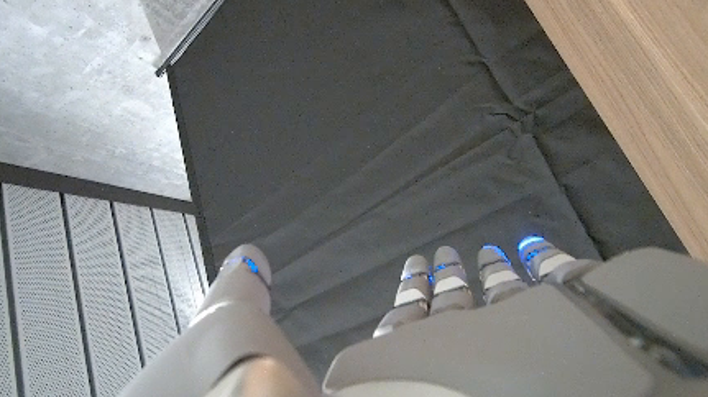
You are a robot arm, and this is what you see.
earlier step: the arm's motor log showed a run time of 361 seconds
I'd like the distance from the camera to the spot at (690,97). Answer: 30.2 cm.
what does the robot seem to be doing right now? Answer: it seems to be holding its open, empty hand out over some dark fabric.
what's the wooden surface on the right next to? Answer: it's next to the dark, creased fabric.
What margin of depth does the spot at (184,287) have over the spot at (193,50)? Answer: 57.8 cm.
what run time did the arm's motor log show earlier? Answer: 361 seconds
Estimate the camera's range to the black curtain at (395,118). Answer: 71.2 cm.
depth from camera for the spot at (151,232) Answer: 166.3 cm.
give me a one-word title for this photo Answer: reaching
